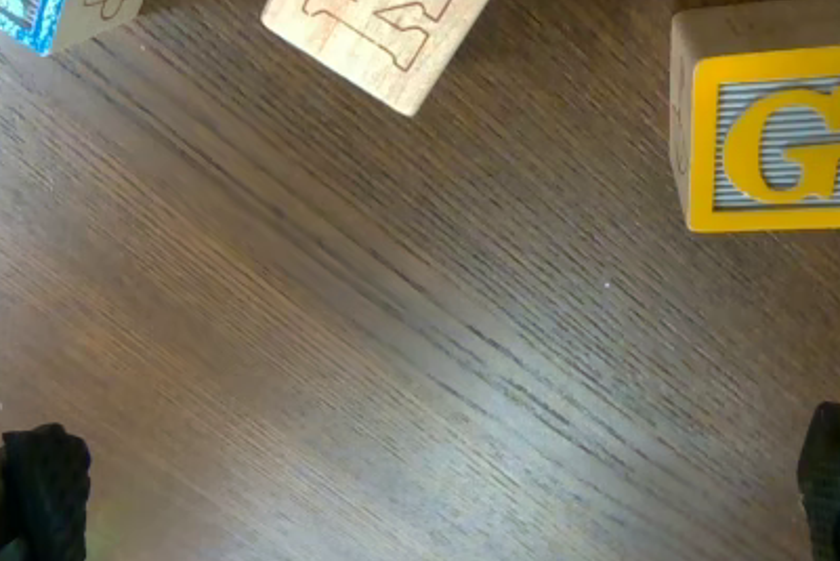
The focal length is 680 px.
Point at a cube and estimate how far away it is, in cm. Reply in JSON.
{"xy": [792, 70], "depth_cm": 10.1}
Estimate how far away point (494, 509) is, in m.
0.203
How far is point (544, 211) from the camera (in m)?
0.152
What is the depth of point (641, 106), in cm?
13.6
